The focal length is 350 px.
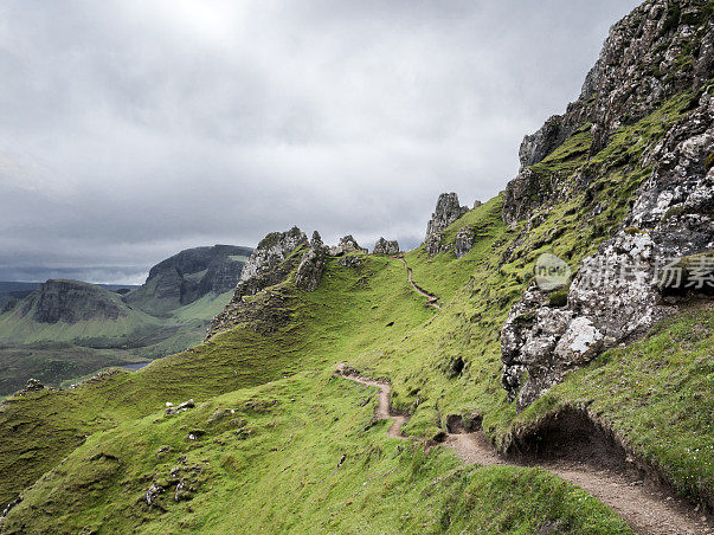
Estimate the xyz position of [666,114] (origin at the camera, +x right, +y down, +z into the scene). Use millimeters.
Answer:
(49828, -24998, 63176)

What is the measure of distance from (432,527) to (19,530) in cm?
8851

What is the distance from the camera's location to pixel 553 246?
56508 millimetres

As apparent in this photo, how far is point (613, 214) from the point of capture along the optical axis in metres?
47.0

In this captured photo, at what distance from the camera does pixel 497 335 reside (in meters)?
47.1

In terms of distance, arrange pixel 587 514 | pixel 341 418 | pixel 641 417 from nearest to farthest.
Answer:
1. pixel 587 514
2. pixel 641 417
3. pixel 341 418

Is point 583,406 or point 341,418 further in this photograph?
point 341,418

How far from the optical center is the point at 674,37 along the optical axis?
79.0 m

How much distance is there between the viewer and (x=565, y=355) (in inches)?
1075

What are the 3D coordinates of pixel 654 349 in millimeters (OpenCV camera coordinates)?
(17546, 4963, 22877)

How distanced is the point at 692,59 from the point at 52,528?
143 meters

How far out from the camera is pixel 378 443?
39.3 metres

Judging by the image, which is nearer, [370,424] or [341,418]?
[370,424]

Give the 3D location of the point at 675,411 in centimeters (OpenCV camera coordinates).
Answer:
(1459, 671, 1780)

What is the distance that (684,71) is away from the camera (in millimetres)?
71553

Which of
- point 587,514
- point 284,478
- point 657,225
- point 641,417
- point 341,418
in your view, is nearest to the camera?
point 587,514

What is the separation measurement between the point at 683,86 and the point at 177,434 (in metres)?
122

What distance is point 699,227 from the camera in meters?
27.7

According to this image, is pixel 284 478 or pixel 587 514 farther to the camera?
pixel 284 478

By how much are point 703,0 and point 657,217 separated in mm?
87583

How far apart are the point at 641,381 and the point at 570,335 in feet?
23.7

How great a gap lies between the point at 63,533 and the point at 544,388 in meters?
84.1

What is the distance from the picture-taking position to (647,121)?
7108 centimetres
